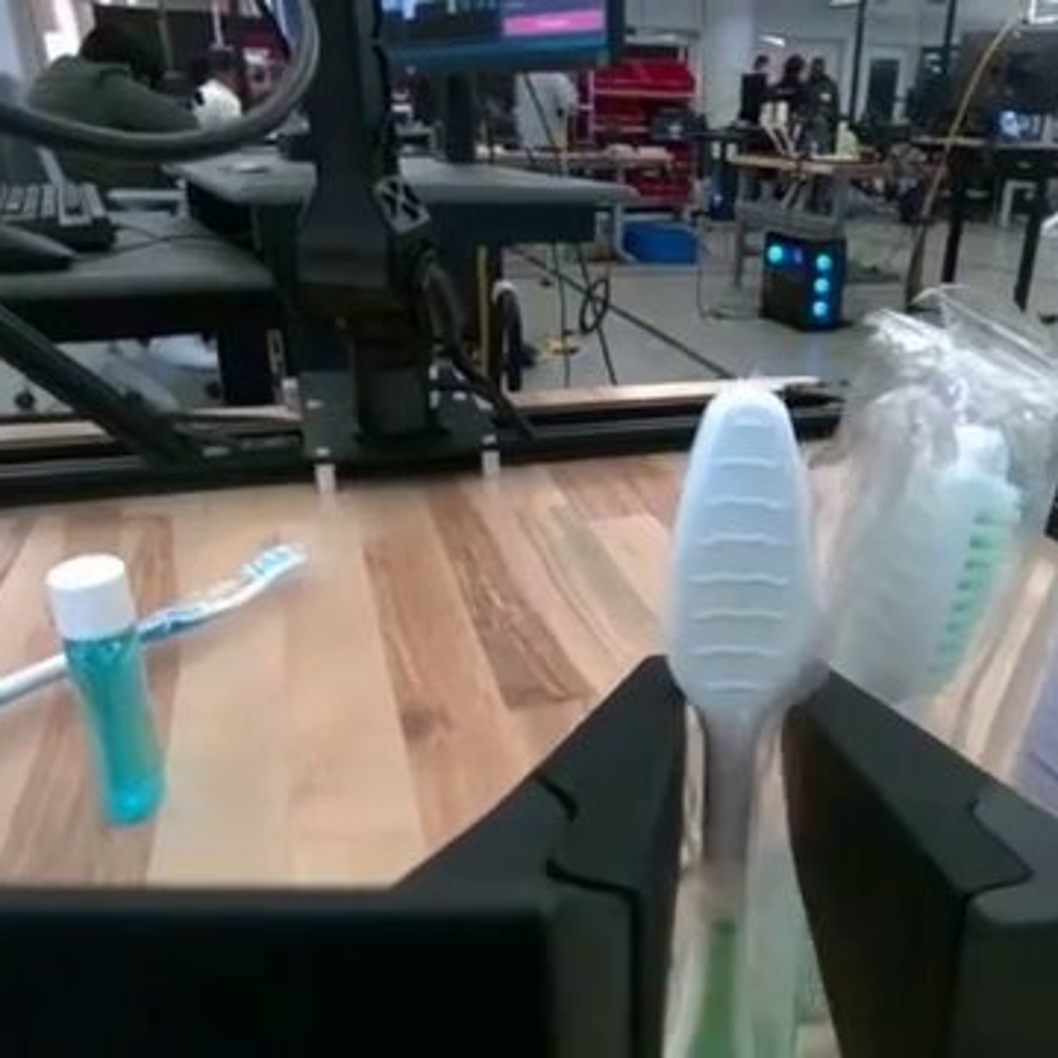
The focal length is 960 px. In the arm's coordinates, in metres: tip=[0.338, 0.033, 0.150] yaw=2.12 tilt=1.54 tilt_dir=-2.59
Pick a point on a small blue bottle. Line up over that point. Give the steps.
Small blue bottle: pixel (107, 692)
Spot straight below the gripper: (734, 694)
Error right in the image ≈ -0.188 m
Error up in the image ≈ 0.177 m
Image right, in the arm's axes = (cos(yaw), sin(yaw)) = (cos(2.12), sin(2.12)) = (-0.522, 0.853)
Image up, in the arm's axes = (-sin(yaw), cos(yaw)) = (-0.853, -0.522)
Move = error right · image right + error up · image up = -0.188 · (-0.522, 0.853) + 0.177 · (-0.853, -0.522) = (-0.053, -0.253) m
Target = tip + move = (0.338, 0.033) + (-0.053, -0.253) = (0.285, -0.220) m
Length of the move = √((-0.053)² + (-0.253)²) = 0.258 m
Lined up already (within 0.02 m)? 0.258 ≥ 0.02, so no
